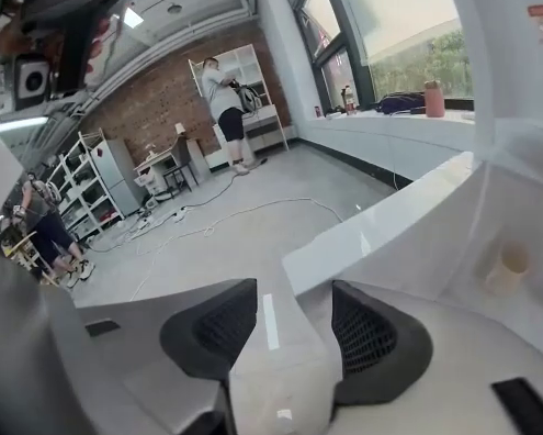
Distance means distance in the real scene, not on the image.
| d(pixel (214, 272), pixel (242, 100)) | 2.3 meters |
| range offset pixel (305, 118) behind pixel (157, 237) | 0.5 meters |
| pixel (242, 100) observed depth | 2.1 meters |
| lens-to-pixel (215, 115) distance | 1.9 meters |
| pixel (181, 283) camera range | 0.8 meters |
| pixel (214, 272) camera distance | 0.8 meters |
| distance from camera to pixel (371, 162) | 0.9 meters |
